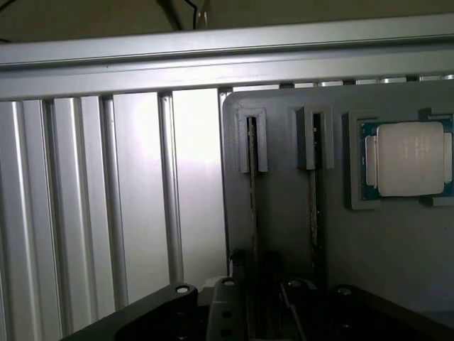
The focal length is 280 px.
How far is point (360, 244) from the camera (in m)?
0.17
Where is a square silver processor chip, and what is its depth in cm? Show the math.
Pixel: (412, 160)
Edge pixels: (408, 122), (410, 195)
Span in the image = √((410 − 408)² + (195 − 122)²) = 73 px
Real span ≈ 4.2 cm
Depth = focal length × real span ÷ span in the image = 280 × 4.2 ÷ 73 = 16.1 cm
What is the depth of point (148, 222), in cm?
18.4
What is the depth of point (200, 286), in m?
0.18
